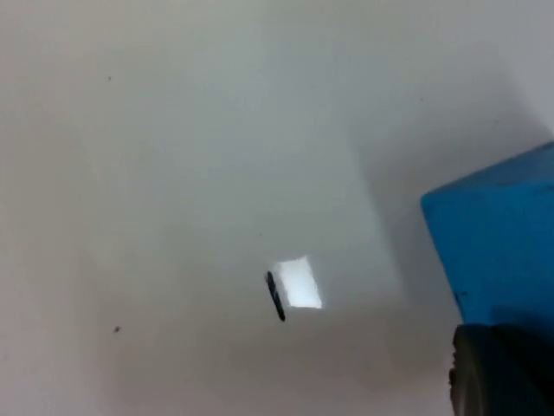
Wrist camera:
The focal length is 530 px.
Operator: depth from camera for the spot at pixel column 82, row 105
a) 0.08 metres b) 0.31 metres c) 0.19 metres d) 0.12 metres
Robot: d
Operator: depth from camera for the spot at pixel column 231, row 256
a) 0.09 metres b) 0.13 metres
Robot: b
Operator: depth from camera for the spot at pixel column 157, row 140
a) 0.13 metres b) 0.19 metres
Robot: a
